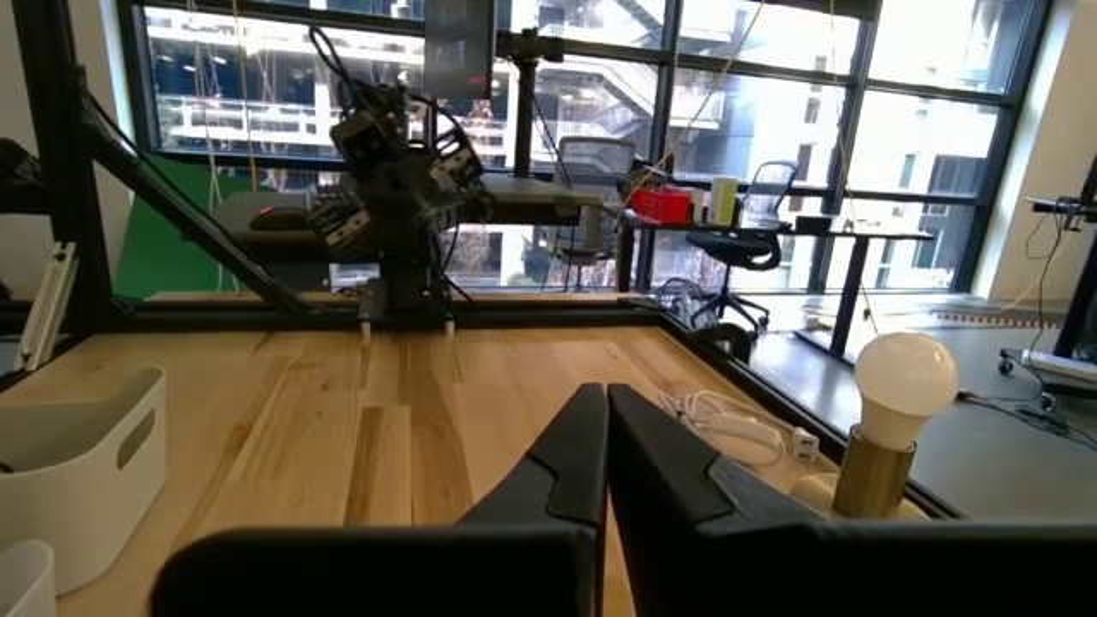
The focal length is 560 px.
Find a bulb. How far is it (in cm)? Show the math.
Pixel: (909, 377)
Edges: (906, 333), (906, 449)
Apparent span = 449 − 333 = 116 px
True span ≈ 7.6 cm
Depth = focal length × true span ÷ apparent span = 560 × 7.6 ÷ 116 = 36.7 cm
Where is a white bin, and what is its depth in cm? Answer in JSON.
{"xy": [52, 508], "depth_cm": 27.9}
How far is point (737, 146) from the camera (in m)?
4.23
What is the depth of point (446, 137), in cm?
58.3
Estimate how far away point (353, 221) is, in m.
0.56
